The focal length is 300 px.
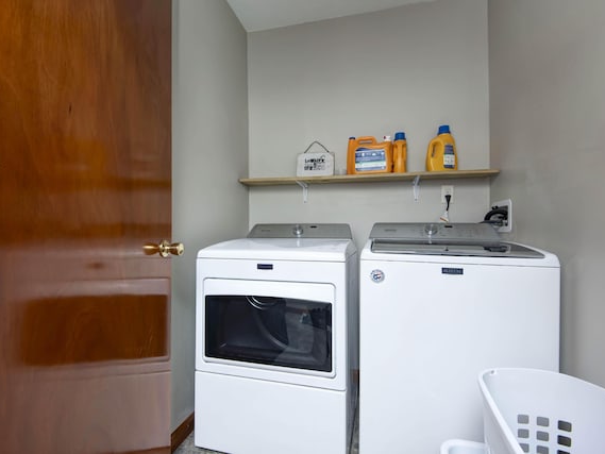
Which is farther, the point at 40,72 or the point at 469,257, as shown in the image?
the point at 469,257

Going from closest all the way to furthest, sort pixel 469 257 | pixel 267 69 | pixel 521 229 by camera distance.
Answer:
pixel 469 257
pixel 521 229
pixel 267 69

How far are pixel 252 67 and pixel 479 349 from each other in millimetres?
2401

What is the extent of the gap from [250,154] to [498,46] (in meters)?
1.77

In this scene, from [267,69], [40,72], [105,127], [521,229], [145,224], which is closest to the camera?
[40,72]

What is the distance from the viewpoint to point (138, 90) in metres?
0.88

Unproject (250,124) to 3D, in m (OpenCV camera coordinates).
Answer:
(-0.42, -0.82, 2.40)

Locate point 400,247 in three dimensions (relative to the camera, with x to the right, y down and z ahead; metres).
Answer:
(0.45, 0.09, 1.40)

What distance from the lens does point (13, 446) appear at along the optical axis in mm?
548

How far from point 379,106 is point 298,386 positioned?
1.88 meters

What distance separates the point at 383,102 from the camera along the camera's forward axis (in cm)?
217

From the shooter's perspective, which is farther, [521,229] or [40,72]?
[521,229]

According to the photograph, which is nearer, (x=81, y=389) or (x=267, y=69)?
(x=81, y=389)

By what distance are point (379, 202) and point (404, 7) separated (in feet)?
4.51

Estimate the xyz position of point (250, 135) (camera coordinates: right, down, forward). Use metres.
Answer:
(-0.42, -0.74, 2.40)

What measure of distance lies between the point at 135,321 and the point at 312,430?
0.95m

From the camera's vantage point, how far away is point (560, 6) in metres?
1.17

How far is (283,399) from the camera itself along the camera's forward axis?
4.51 ft

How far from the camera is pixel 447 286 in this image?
4.05 feet

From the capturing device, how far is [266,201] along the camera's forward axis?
7.83 feet

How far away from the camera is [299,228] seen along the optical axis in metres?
2.06

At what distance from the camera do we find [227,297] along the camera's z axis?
1.46m

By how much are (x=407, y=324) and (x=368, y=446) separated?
0.57 meters
